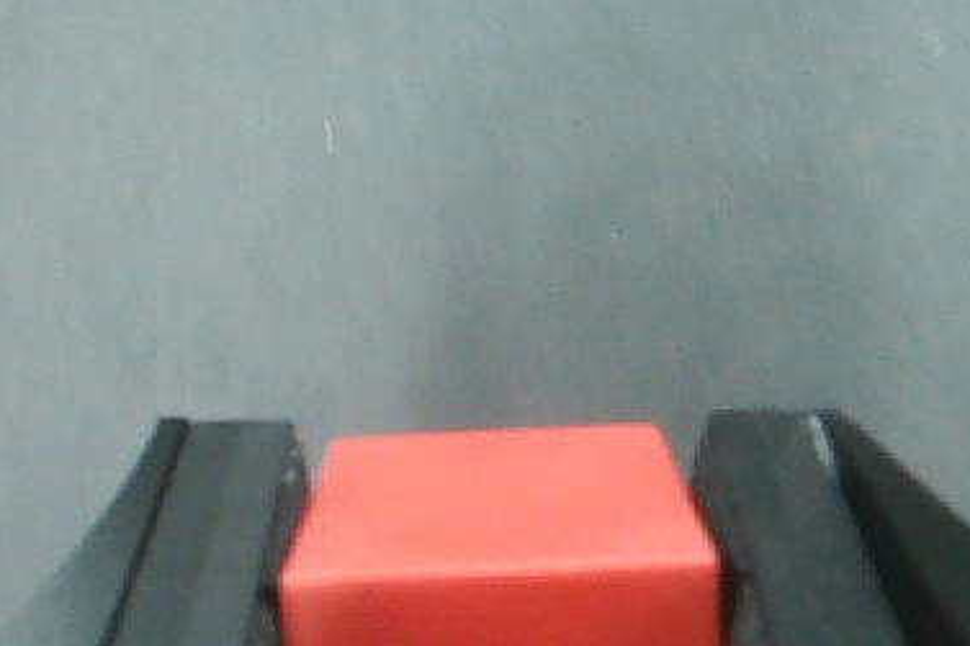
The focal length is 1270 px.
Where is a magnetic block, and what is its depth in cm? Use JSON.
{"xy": [500, 595], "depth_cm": 9.3}
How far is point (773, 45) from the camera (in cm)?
29.9
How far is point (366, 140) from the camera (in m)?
0.29
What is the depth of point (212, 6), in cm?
30.8
